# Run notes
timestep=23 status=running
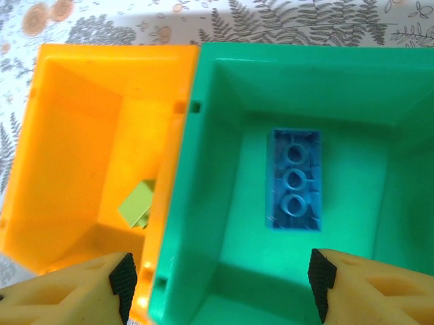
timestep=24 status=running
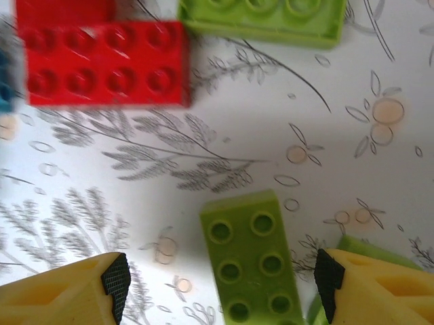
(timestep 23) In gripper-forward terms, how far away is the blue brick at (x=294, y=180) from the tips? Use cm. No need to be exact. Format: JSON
{"result_cm": 7}
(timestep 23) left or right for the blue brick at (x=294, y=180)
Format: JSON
{"result": "right"}
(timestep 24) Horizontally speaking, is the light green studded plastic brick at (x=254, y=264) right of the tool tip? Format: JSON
{"result": true}
